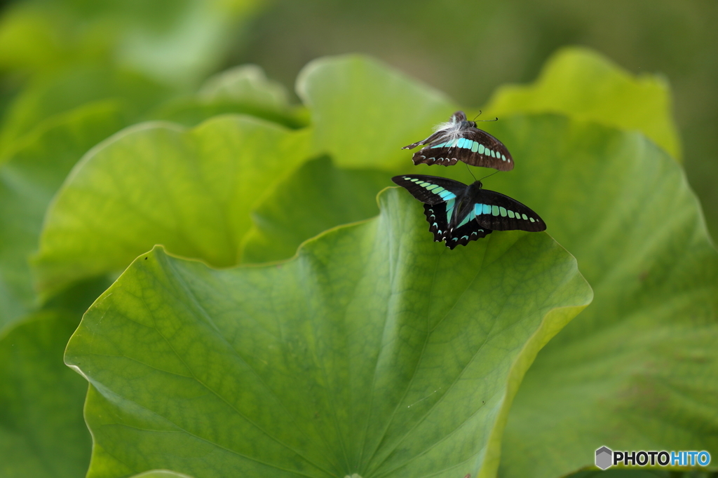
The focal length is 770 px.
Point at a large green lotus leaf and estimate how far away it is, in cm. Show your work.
Location: (163, 195)
Opposite edges: (36, 256), (306, 137)
Apparent size = √((306 - 36)² + (256 - 137)²) = 295 px
Actual size ≈ 17.0 cm
Depth = focal length × actual size / apparent size = 770 × 17.0 / 295 = 44.4 cm
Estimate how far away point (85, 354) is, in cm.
33.8
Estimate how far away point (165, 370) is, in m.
0.350
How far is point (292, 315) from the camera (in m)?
0.371
